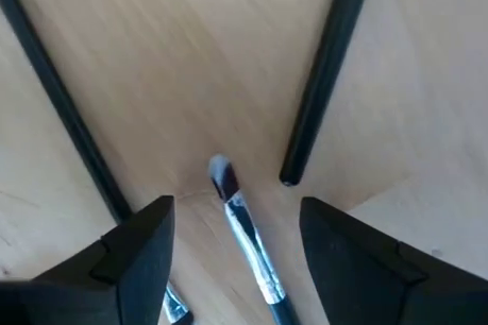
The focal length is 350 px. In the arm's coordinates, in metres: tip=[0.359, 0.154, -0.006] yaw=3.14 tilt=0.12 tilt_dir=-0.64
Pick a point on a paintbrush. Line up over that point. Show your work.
Paintbrush: at (245, 235)
Where the gripper would land: (242, 206)
Offset right in the image ~ 0.001 m
Offset up in the image ~ -0.011 m
Image right, in the arm's axes = (cos(yaw), sin(yaw)) = (cos(3.14), sin(3.14)) = (-1.000, 0.002)
Image up, in the arm's axes = (-sin(yaw), cos(yaw)) = (-0.002, -1.000)
Move = offset right * image right + offset up * image up = 0.001 * (-1.000, 0.002) + (-0.011) * (-0.002, -1.000) = (-0.001, 0.011) m
New position = tip + move = (0.359, 0.154) + (-0.001, 0.011) = (0.358, 0.165) m
Length of the move = sqrt((-0.001)**2 + 0.011**2) = 0.011 m
Already lined up (within 0.02 m)? 0.011 < 0.02, so yes
